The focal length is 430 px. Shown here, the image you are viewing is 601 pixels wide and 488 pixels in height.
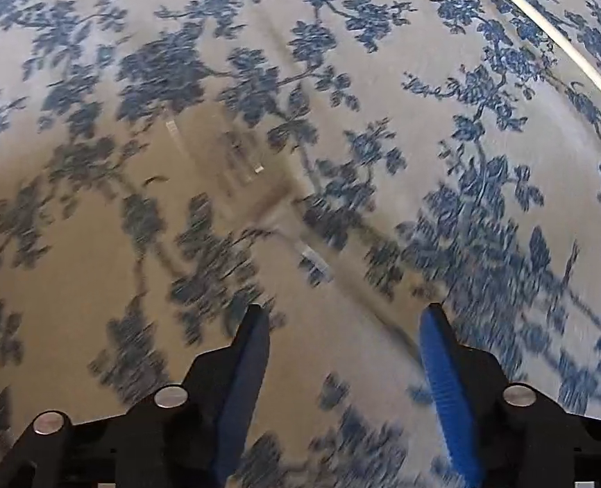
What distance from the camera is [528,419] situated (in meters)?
0.068

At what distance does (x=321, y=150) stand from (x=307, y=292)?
0.062 meters

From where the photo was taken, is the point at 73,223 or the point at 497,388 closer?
the point at 497,388

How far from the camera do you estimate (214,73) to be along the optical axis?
0.196 metres

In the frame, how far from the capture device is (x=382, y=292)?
0.501 feet

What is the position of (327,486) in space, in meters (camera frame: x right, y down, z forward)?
(0.007, 0.082, 0.127)

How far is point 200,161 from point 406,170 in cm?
8.7

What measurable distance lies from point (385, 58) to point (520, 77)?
0.076 metres

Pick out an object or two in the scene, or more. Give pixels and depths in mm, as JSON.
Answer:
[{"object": "chopstick", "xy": [570, 49], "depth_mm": 208}, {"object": "fork", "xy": [276, 214], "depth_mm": 165}]

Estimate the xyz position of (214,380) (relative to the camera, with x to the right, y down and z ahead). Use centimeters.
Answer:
(-1.9, 3.0, 8.9)

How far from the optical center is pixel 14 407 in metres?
0.134

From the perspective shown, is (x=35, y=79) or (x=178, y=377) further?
(x=35, y=79)

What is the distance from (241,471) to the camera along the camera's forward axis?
12.9 centimetres

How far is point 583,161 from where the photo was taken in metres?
0.175

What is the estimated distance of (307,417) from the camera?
136 mm

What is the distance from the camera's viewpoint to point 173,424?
0.251 ft

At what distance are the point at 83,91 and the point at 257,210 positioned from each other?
122 millimetres

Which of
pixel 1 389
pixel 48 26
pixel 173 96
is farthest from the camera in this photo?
pixel 48 26
